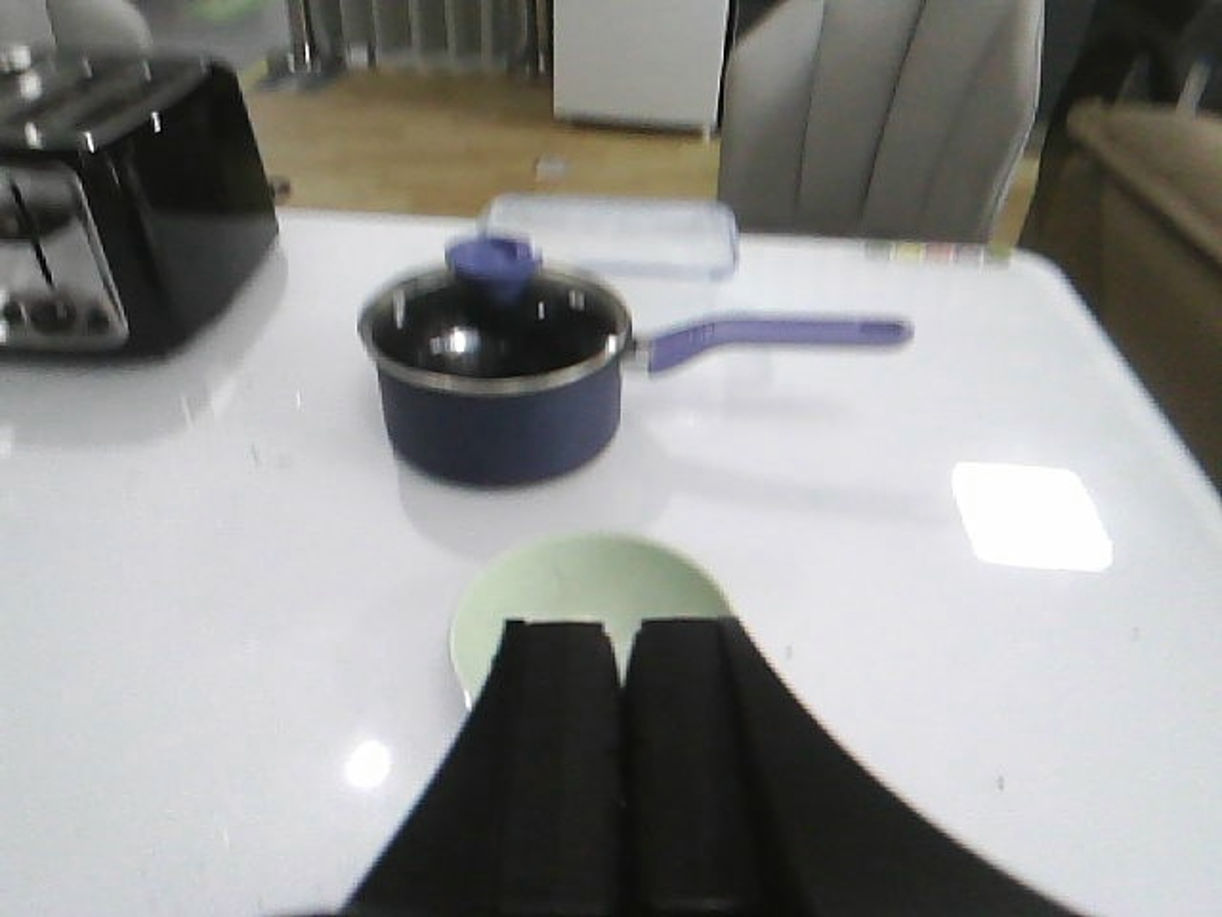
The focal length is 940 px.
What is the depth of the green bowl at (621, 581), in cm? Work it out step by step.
Actual size ≈ 13.0 cm
Opposite edges: (452, 632), (714, 583)
Size in the image = sqrt((714 - 452)^2 + (632 - 583)^2) = 267 px
Depth = focal length * actual size / size in the image = 940 * 13.0 / 267 = 45.8 cm
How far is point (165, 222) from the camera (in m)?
0.667
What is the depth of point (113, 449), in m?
0.618
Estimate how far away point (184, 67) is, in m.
0.743
